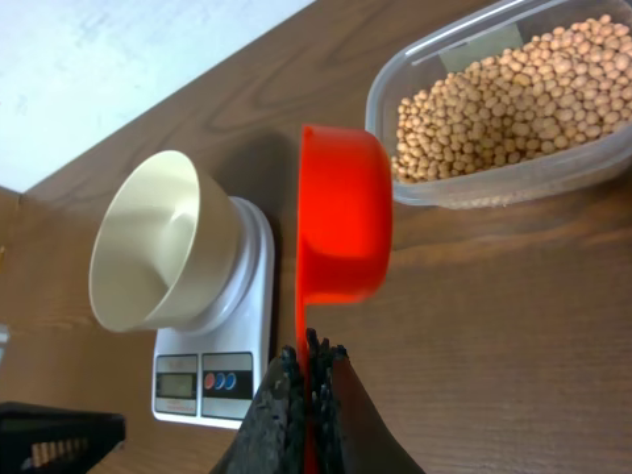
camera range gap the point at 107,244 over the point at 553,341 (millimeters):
171
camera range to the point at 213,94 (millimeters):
572
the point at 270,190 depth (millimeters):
442
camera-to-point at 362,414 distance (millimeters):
69
